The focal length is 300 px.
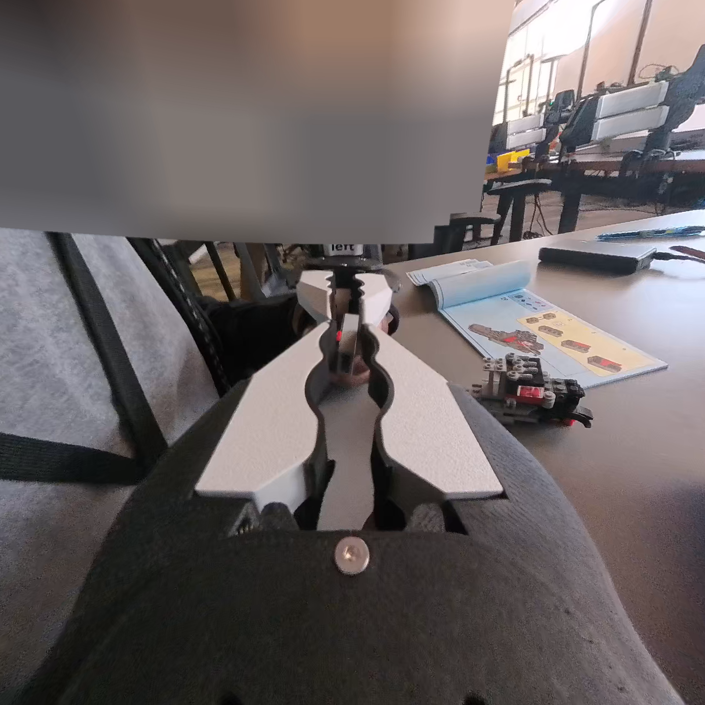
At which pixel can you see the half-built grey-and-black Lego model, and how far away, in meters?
(532, 387), 0.218 meters

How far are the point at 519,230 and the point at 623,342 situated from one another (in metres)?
2.561

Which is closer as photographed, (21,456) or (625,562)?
(21,456)

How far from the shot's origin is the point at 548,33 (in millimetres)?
4839

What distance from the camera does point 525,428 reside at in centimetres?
23.2

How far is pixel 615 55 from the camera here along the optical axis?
3278mm

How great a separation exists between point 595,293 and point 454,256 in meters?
0.273

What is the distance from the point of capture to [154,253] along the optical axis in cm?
25.0

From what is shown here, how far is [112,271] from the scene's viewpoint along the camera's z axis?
195 millimetres

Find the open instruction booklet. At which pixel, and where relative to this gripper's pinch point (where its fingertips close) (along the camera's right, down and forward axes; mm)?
[552, 328], offset (226, -12, 179)

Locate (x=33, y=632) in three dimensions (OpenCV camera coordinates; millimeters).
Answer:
(-129, 113, 120)

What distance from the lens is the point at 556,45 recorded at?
15.480 ft

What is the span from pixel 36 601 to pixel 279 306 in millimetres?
263

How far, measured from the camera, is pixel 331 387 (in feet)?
1.065

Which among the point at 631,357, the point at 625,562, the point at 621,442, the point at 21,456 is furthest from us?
the point at 631,357

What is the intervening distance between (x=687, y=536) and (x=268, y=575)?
0.230 meters

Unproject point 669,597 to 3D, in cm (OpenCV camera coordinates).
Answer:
(15.0, 11.6, 14.0)

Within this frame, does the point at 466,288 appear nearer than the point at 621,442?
No

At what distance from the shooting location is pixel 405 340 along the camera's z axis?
1.219 ft
